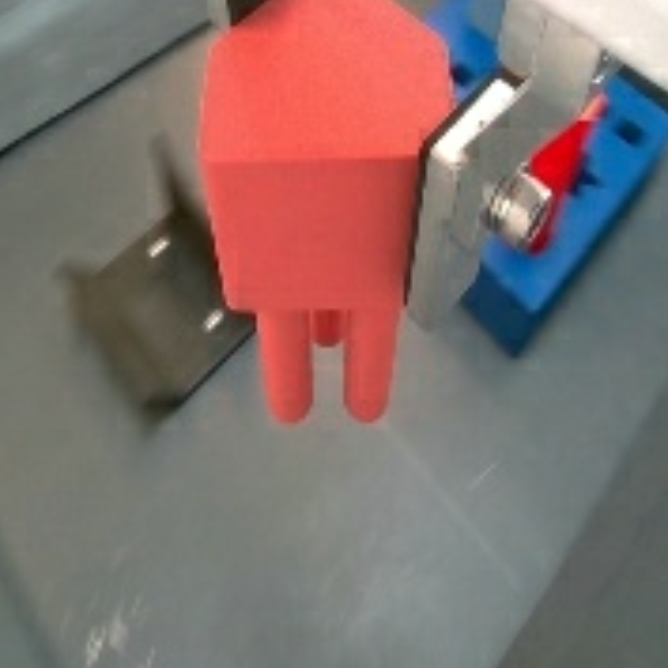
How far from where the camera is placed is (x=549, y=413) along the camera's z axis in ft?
1.506

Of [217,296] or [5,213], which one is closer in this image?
[217,296]

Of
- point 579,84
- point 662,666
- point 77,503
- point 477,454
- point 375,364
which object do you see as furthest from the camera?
point 477,454

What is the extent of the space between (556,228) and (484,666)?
0.252m

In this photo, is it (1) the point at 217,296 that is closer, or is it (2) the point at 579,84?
(2) the point at 579,84

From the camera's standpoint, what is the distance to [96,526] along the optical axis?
40.5 cm

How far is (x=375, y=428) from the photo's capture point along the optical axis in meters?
0.447

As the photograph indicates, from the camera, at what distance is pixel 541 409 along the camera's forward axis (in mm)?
460

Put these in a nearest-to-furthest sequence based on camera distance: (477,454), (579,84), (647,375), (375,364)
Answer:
(579,84) < (375,364) < (477,454) < (647,375)

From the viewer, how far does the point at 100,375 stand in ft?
1.487

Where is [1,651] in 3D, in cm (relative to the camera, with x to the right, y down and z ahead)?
(-19.7, 14.1, 34.6)

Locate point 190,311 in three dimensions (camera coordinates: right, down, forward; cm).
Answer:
(-11.6, -1.4, 47.4)

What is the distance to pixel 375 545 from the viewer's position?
411 millimetres

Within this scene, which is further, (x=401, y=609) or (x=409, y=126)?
(x=401, y=609)

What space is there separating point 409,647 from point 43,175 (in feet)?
1.443

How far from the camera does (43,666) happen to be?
35.6 centimetres

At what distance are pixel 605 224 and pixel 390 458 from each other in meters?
0.236

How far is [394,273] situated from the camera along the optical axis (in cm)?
12.9

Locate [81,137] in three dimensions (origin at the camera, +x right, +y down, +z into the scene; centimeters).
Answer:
(-24.5, -14.3, 55.7)

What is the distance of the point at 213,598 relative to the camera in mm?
390

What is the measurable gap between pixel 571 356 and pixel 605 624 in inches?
6.88

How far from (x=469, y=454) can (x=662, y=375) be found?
0.172 meters

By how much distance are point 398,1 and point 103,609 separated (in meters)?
0.557
